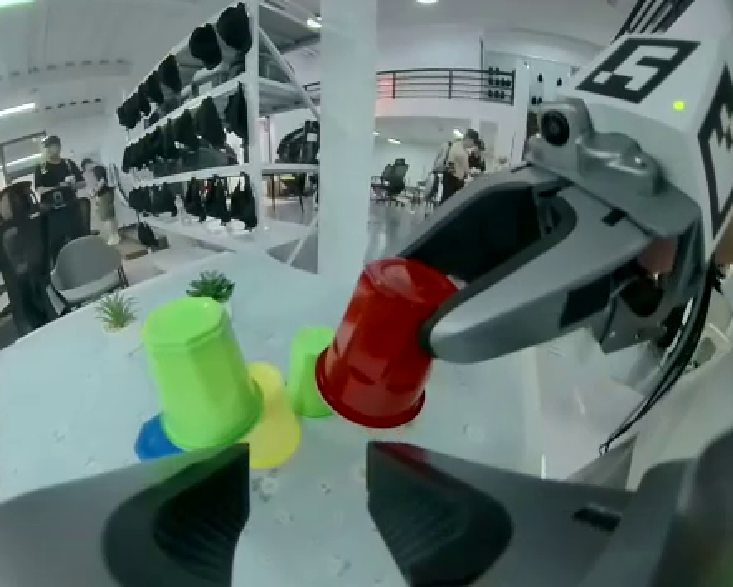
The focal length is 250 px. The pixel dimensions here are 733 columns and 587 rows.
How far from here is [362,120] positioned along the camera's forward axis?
49.77 inches

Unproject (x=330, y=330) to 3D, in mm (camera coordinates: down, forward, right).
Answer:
(37, 246, -35)

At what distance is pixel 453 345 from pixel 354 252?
1563 mm

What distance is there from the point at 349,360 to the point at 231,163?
194.1cm

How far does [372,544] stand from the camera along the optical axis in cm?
13.7

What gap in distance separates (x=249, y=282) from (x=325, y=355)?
419 mm

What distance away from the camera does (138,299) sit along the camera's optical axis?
379mm

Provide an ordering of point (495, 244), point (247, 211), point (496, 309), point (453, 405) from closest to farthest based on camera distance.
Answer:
point (496, 309) < point (495, 244) < point (453, 405) < point (247, 211)

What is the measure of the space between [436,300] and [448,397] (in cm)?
22.7

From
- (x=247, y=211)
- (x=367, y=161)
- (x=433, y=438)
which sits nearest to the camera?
(x=433, y=438)

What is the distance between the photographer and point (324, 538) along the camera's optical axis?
135mm

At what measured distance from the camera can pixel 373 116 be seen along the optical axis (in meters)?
1.320

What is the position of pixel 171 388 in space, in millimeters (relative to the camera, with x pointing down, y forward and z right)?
(48, 97, -99)

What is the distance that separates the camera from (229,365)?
0.117 metres

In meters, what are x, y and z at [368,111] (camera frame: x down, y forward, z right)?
(-1.008, 1.272, 0.055)

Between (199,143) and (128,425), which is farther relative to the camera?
(199,143)

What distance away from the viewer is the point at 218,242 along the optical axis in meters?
1.318

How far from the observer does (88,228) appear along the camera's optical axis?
4.251ft

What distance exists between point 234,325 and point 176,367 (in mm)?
284

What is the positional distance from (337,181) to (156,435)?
1.471m

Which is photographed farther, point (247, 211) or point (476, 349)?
point (247, 211)

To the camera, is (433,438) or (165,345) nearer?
(165,345)

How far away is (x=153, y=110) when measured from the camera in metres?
1.368
